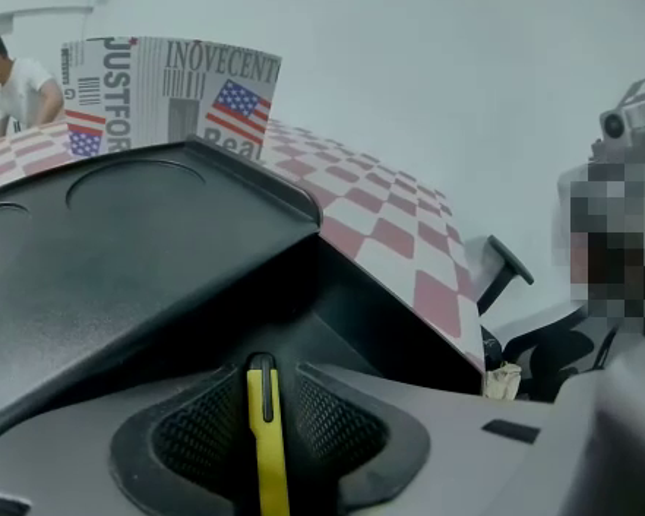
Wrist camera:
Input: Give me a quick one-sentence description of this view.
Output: A wide-angle gripper view shows a dark open container on a checkered table, with a newsprint-patterned container behind it and people in the background.
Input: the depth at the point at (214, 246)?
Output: 0.089 m
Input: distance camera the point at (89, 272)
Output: 0.053 m
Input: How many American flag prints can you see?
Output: Two
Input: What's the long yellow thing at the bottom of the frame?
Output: It looks like a narrow yellow strip with a black piece at its top end, sitting in the middle of the gripper.
